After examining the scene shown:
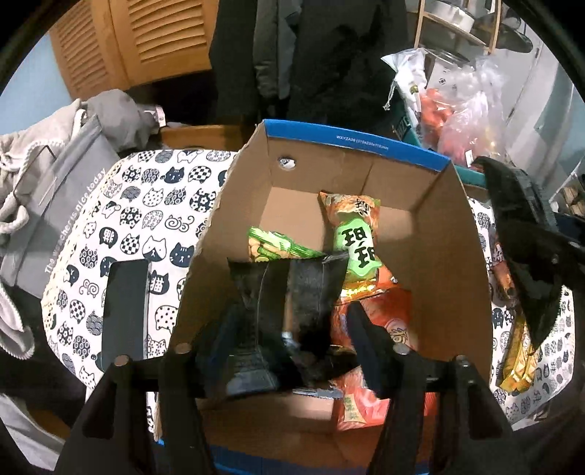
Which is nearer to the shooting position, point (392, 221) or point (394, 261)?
point (394, 261)

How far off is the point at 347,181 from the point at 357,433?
0.294 metres

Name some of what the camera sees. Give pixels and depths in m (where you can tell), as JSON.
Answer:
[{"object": "black packet", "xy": [292, 292]}, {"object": "open cardboard box", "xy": [438, 255], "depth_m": 0.218}, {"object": "green snack packet", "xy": [270, 249], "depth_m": 0.188}, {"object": "orange-and-green packet", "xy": [356, 238], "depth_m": 0.207}]

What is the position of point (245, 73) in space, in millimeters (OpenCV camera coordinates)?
(-105, -396, 396)

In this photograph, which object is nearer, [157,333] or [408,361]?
[408,361]

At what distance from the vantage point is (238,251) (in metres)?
0.199

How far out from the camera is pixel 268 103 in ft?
1.546

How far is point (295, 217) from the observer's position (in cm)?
29.2

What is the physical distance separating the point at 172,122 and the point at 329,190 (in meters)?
0.742

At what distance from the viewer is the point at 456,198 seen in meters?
0.191

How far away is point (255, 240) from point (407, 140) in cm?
47.7

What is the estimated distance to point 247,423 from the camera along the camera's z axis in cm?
17.3

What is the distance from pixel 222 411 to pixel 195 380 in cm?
17.6

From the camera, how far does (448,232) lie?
202 millimetres

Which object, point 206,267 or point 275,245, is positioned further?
point 275,245

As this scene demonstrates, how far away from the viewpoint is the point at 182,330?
0.418 ft

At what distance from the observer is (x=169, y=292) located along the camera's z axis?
0.821 feet

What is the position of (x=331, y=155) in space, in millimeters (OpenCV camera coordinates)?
(47, -107, 246)
